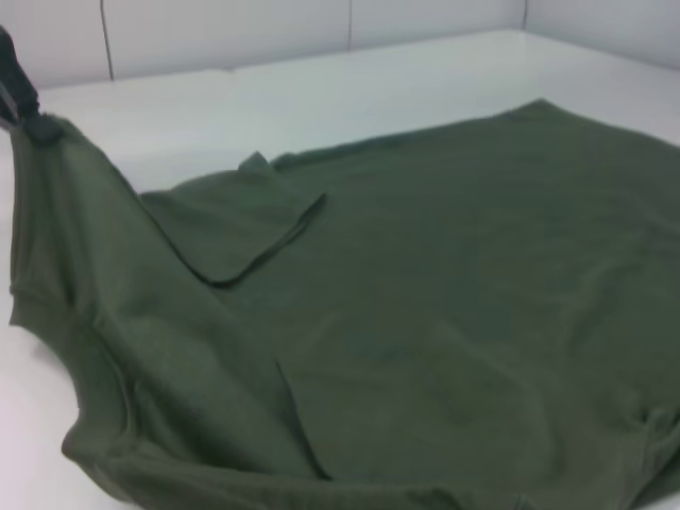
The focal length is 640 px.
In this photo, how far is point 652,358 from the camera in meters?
0.39

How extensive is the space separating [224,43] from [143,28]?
11.9 centimetres

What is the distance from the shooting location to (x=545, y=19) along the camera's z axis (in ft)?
3.86

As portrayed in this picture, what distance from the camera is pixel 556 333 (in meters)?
0.41

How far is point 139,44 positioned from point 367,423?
72.3 cm

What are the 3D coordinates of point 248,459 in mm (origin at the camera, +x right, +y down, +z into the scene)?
(-46, 95, 305)

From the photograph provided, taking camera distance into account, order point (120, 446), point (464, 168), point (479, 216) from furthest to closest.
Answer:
point (464, 168) → point (479, 216) → point (120, 446)

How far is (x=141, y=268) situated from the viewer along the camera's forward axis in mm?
359

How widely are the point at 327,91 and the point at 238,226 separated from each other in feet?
1.32

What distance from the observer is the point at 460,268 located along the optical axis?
47.1 cm

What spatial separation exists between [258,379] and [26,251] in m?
0.16

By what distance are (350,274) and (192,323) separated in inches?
5.41

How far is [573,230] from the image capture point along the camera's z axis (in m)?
0.53

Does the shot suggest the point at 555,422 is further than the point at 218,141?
No

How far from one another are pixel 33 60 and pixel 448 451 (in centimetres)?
75.2

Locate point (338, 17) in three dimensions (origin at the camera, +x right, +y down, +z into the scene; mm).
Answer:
(-12, -380, 1025)

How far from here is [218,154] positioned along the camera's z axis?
2.135ft

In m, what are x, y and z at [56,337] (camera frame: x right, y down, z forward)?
(-0.163, 0.045, 0.367)

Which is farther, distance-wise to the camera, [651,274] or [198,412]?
[651,274]

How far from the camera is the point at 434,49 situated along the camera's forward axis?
108.0 cm

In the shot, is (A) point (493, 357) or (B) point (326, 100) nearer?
(A) point (493, 357)

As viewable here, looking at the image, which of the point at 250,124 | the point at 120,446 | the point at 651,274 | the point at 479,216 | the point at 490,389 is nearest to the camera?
the point at 120,446

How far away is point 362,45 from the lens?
3.530 ft
